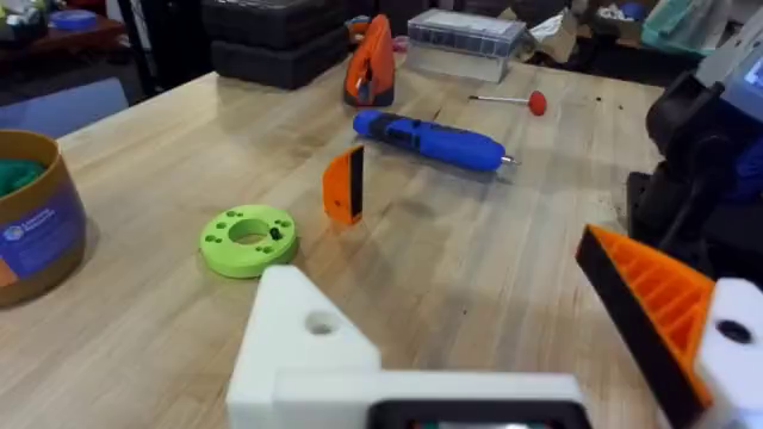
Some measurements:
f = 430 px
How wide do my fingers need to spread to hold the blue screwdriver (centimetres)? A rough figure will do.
5 cm

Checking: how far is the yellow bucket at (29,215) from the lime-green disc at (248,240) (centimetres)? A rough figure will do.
17 cm

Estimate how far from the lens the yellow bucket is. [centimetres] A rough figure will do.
32 cm

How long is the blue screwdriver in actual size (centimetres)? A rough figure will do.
20 cm

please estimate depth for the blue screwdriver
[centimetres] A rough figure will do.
54 cm

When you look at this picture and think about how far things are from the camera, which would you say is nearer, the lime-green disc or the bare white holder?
the bare white holder

